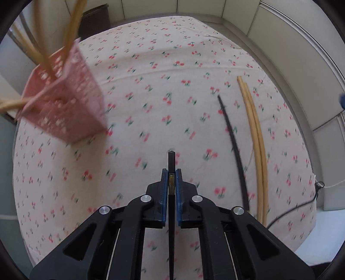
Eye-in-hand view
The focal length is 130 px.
[request] Which object lies further away from the lens, pixel [229, 213] or pixel [212, 77]?
a) pixel [212, 77] b) pixel [229, 213]
[reply] a
[request] What depth would a depth sensor at the camera report for the cherry-print cloth located at [172, 64]?
a) 9.0 cm b) 4.1 cm c) 1.9 cm d) 19.6 cm
[reply] d
[request] Let me know the depth of pixel [68, 108].
a) 4.4 cm b) 2.1 cm c) 9.1 cm
[reply] c
[request] If I'm looking through this camera, how far away is pixel [111, 41]?
a) 37.0 cm b) 22.0 cm
[reply] b
[request] Say which is more distant from the camera: pixel [183, 102] or pixel [169, 30].
a) pixel [183, 102] b) pixel [169, 30]
[reply] b
